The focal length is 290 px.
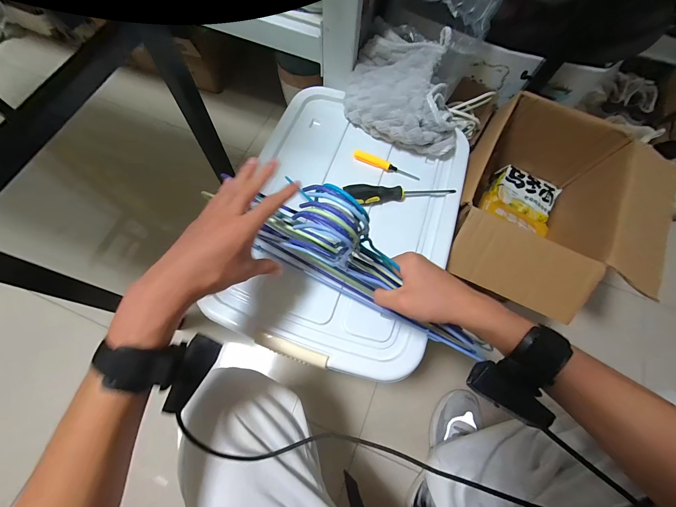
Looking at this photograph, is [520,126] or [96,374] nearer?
[96,374]

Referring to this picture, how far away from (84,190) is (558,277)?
1961mm

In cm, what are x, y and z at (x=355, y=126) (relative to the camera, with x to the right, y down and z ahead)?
(3.6, -25.1, 58.2)

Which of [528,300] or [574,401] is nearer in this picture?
[574,401]

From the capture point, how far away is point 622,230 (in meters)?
0.504

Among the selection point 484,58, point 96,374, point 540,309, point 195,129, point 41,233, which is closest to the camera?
point 96,374

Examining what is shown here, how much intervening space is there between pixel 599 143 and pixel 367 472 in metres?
0.875

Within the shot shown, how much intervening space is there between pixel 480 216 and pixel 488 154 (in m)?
0.141

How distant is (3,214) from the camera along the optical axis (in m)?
1.226

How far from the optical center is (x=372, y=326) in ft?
1.444

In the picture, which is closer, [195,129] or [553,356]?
[553,356]

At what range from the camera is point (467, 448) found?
511 mm

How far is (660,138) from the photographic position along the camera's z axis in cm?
90.6

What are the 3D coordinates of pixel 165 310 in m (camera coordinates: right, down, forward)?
(-0.151, 0.050, 0.256)

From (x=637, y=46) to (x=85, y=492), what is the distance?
1.119 meters

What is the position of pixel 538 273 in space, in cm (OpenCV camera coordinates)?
(34.4, 3.4, 50.3)

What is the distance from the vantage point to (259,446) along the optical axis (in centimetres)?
36.0

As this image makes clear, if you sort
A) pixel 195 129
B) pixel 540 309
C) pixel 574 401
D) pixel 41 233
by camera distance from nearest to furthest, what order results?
1. pixel 574 401
2. pixel 540 309
3. pixel 195 129
4. pixel 41 233

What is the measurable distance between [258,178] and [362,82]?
1.169ft

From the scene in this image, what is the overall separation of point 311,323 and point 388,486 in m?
0.454

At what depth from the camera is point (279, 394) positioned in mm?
424

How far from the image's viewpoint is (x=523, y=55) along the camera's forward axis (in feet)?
2.007

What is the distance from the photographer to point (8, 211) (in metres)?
1.245
